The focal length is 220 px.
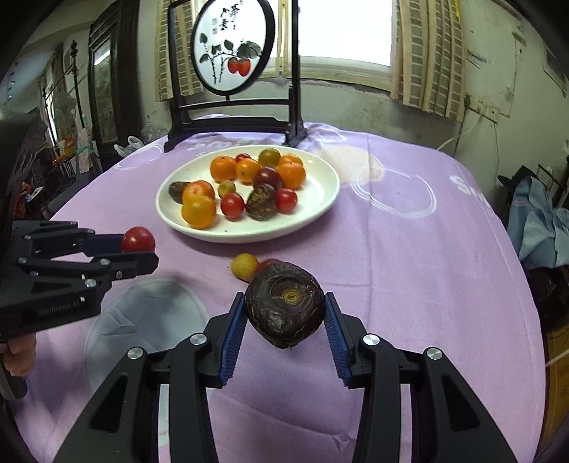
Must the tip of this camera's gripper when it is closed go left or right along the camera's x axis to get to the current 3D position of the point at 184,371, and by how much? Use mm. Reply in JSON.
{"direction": "left", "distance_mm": 34}

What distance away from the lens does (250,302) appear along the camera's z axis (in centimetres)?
11.1

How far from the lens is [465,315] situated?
0.16 m

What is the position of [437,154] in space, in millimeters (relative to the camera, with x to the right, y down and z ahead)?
(391, -229, 433)

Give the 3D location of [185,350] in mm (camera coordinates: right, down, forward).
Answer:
(-36, 39, 67)

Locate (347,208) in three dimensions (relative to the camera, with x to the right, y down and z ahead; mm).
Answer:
(84, -47, 285)

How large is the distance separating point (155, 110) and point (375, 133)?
1.46m

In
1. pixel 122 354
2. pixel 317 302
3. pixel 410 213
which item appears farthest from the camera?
pixel 410 213

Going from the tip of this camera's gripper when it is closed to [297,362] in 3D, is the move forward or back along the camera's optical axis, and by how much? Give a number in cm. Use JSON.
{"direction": "forward", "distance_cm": 2.2}

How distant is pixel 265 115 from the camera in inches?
40.62

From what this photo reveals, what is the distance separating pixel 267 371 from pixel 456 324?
0.18 meters

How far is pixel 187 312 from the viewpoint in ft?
0.59

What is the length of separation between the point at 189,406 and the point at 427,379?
7.5 cm

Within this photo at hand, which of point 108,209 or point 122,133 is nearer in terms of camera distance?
point 108,209

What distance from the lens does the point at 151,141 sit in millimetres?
1228

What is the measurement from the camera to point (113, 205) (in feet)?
1.02

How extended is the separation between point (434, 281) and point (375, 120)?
0.96m

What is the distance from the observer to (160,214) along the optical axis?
225mm

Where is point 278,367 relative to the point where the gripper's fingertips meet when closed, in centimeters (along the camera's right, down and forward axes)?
(-0.6, 5.8, 1.9)

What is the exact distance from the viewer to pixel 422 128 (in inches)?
31.16

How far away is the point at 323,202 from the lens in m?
0.27

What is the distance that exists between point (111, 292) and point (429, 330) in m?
0.33

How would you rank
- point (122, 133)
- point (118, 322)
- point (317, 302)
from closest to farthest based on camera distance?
point (317, 302) < point (118, 322) < point (122, 133)

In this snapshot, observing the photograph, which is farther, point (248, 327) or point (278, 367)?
point (248, 327)

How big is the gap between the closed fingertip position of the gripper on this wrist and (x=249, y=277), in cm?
7.9

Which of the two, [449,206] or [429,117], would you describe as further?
[429,117]

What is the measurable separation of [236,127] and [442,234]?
493 mm
